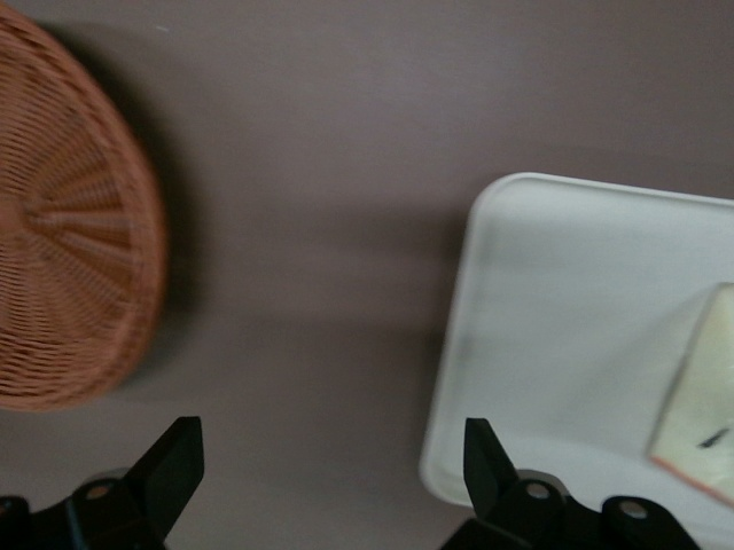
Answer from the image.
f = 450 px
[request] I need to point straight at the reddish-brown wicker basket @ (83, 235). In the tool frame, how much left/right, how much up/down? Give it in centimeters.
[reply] left by 20.6 centimeters / up by 5.7 centimeters
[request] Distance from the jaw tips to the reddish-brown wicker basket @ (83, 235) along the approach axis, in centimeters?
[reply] 18.7 centimeters
